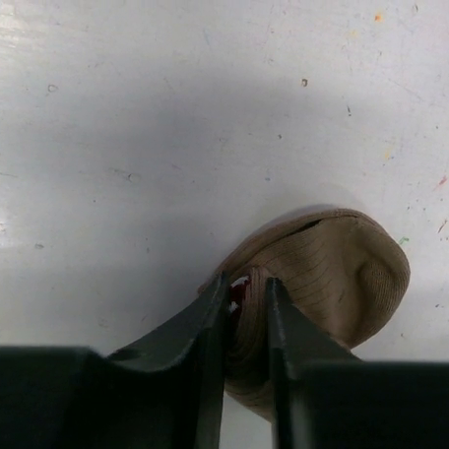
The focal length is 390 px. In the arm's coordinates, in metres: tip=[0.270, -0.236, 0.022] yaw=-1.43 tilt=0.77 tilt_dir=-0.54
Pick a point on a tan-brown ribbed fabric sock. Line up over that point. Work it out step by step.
Tan-brown ribbed fabric sock: at (342, 270)
Where the gripper would land: (250, 284)
Gap right in the image ≈ 0.052 m
Gap up in the image ≈ -0.006 m (measured in the arm's xy plane; from this camera angle, the point appears above the landing spot)
Image right, in the arm's axes = (cos(yaw), sin(yaw)) = (cos(-1.43), sin(-1.43)) = (0.140, -0.990)
Image up, in the arm's axes = (-sin(yaw), cos(yaw)) = (0.990, 0.140)
Move = gap right × image right + gap up × image up = 0.052 × (0.140, -0.990) + (-0.006) × (0.990, 0.140) = (0.001, -0.052) m
Goal = tip + move = (0.270, -0.236) + (0.001, -0.052) = (0.271, -0.288) m
Length of the move = √(0.001² + (-0.052)²) = 0.052 m
Lined up already (within 0.02 m)? 0.052 ≥ 0.02, so no
